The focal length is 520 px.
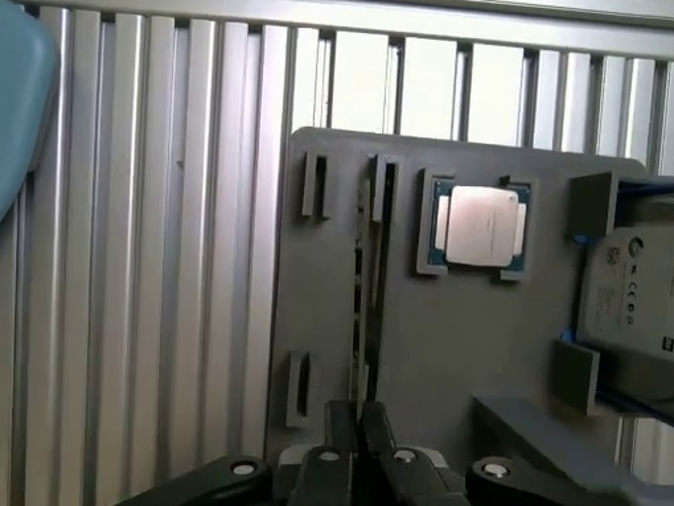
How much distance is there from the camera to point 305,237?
28.7 centimetres

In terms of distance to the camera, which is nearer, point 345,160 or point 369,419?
point 369,419

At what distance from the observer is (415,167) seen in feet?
0.955

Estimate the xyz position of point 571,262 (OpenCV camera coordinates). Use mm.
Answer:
(134, 5, 303)

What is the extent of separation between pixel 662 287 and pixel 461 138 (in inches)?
5.06

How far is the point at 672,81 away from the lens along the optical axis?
0.317m

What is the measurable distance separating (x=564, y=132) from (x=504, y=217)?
7.1 cm

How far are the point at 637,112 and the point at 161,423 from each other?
329mm

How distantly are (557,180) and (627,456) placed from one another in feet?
0.572

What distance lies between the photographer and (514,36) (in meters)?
0.304

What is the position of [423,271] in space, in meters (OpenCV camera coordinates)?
(0.046, 0.010, 0.282)

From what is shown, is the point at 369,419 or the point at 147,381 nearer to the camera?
the point at 369,419

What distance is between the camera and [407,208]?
290 mm

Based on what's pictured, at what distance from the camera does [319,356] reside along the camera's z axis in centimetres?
28.8

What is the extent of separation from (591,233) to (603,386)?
0.264 ft

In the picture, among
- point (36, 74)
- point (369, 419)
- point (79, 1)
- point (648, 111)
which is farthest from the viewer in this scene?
point (648, 111)

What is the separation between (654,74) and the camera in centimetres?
31.9

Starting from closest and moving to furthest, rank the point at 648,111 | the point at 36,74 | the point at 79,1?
1. the point at 36,74
2. the point at 79,1
3. the point at 648,111

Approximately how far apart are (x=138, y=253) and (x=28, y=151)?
0.243 feet

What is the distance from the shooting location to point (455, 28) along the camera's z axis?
30.0 centimetres

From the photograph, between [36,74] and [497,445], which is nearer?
[36,74]

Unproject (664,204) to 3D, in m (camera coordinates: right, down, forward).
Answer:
(0.149, -0.022, 0.244)

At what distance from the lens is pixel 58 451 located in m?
0.279
